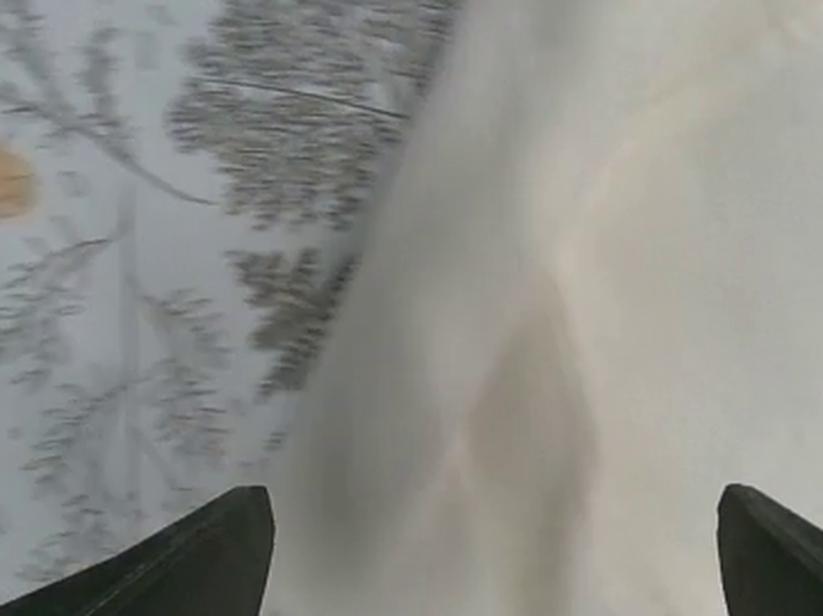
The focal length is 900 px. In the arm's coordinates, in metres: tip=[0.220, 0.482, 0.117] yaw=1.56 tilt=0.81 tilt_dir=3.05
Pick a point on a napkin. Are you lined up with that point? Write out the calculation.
Napkin: pixel (796, 290)
Spot straight below the gripper: (467, 438)
Gap right in the picture: about 0.092 m
Gap up in the picture: about 0.039 m
Picture right, in the arm's axes = (cos(yaw), sin(yaw)) = (cos(1.56), sin(1.56)) = (0.011, 1.000)
Picture up, in the arm's axes = (-sin(yaw), cos(yaw)) = (-1.000, 0.011)
Move = gap right * picture right + gap up * picture up = 0.092 * (0.011, 1.000) + 0.039 * (-1.000, 0.011) = (-0.038, 0.092) m
Target = tip + move = (0.220, 0.482) + (-0.038, 0.092) = (0.182, 0.574) m
Distance to move = sqrt((-0.038)^2 + 0.092^2) = 0.100 m
Lined up (within 0.02 m)? 0.100 >= 0.02, so no
